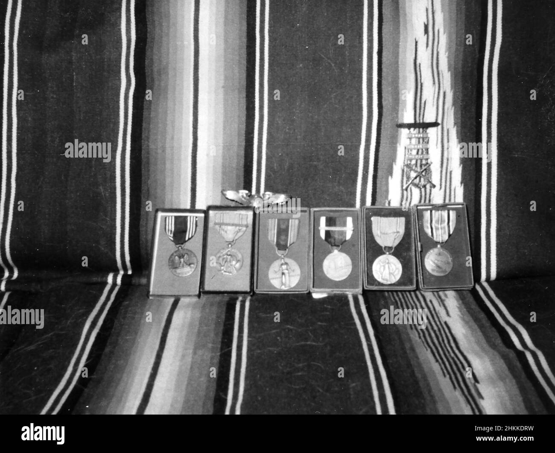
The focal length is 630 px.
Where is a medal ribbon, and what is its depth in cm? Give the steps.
Pixel: (388, 230)
Edges: (372, 229), (404, 232)
Span in the image = sqrt((404 - 372)**2 + (232 - 229)**2) = 32 px
Real span ~ 3.4 cm
Depth = focal length * real span / span in the image = 630 * 3.4 / 32 = 66.9 cm
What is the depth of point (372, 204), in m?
0.687
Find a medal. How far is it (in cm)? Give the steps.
Pixel: (282, 244)
Edges: (282, 218), (284, 288)
Span in the image = sqrt((284 - 282)**2 + (288 - 218)**2) = 70 px
Real span ~ 7.4 cm
Depth = focal length * real span / span in the image = 630 * 7.4 / 70 = 66.6 cm
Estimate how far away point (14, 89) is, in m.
0.679
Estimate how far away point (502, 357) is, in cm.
58.6
